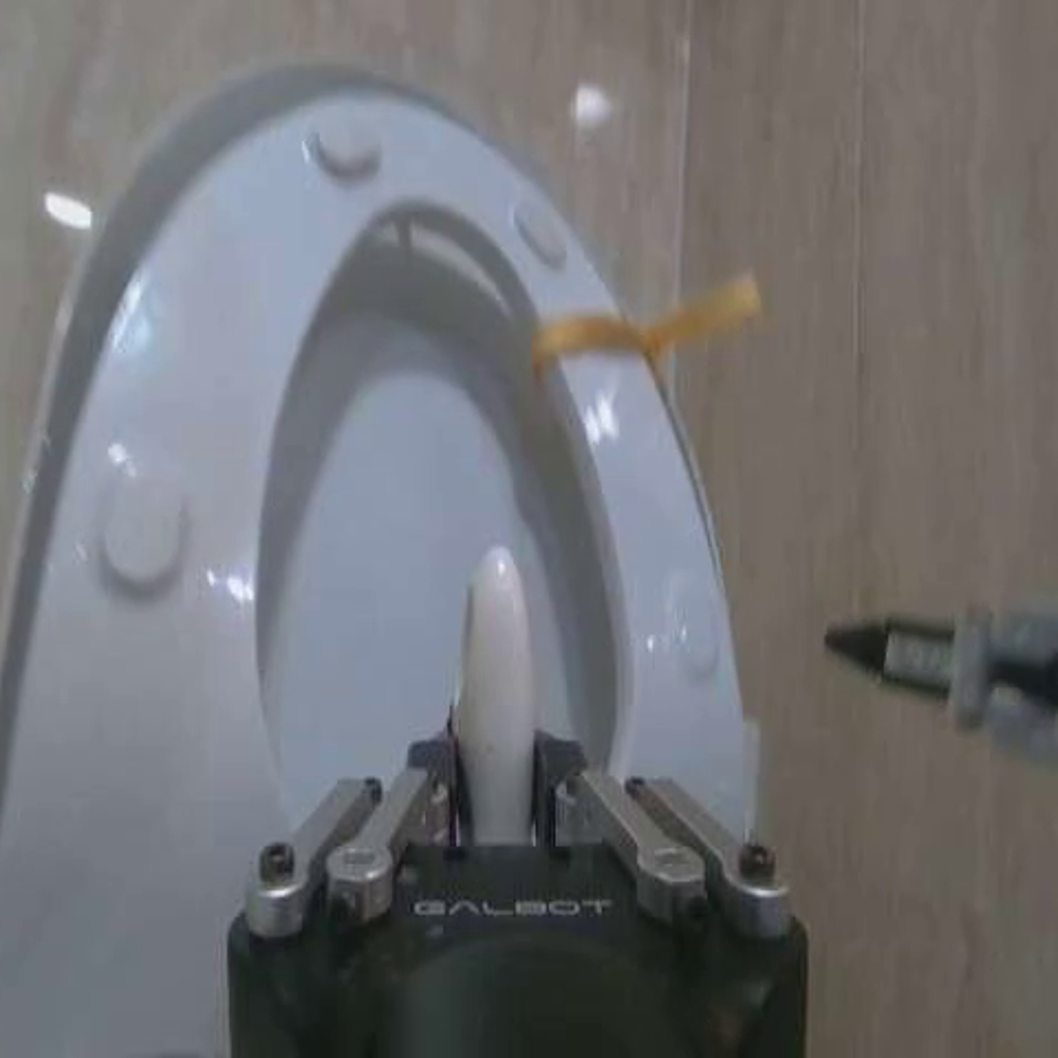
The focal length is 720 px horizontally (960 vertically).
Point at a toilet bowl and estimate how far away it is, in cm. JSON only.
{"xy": [212, 545], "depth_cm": 29.9}
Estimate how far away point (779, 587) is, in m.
0.786
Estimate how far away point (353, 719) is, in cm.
39.7
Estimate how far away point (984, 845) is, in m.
0.578
